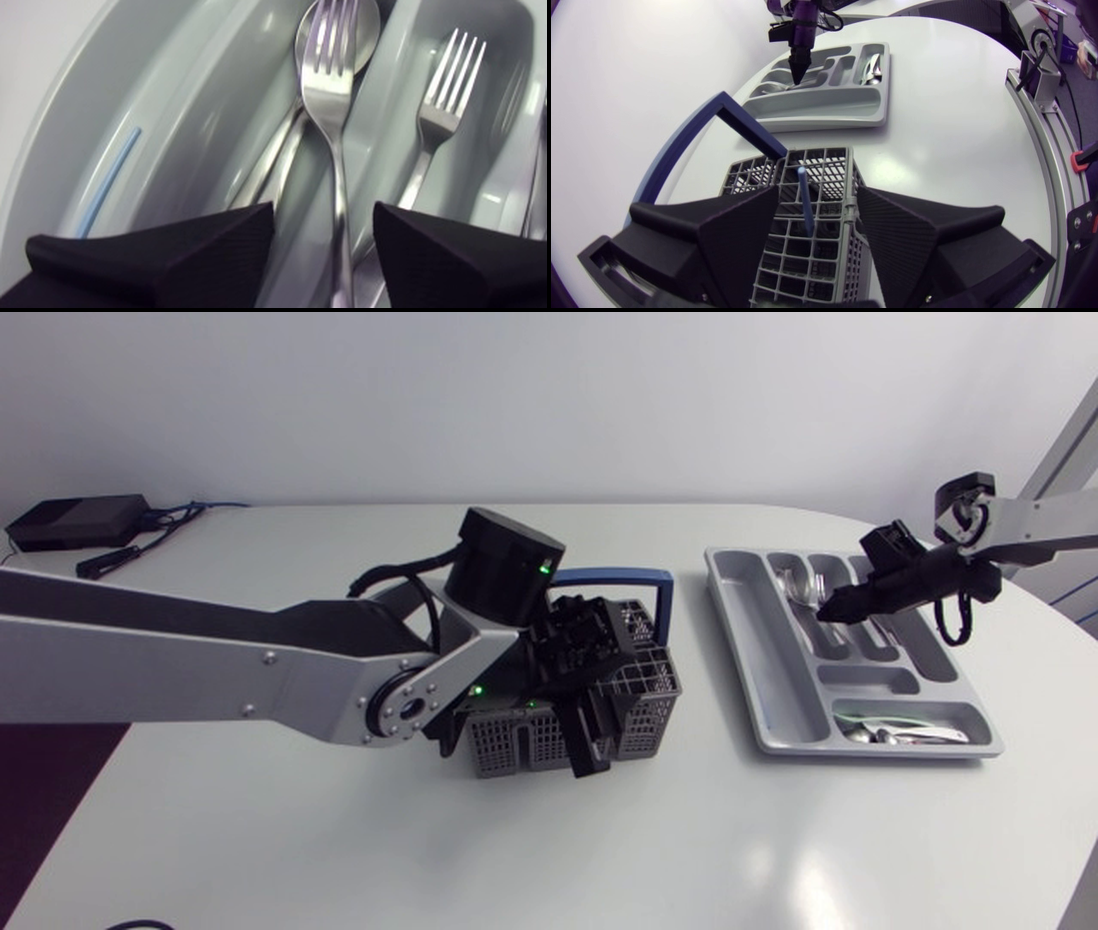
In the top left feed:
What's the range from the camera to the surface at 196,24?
0.204 metres.
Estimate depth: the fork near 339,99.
0.142 metres.
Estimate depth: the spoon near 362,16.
0.152 metres.
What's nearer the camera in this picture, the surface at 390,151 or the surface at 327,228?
The surface at 327,228.
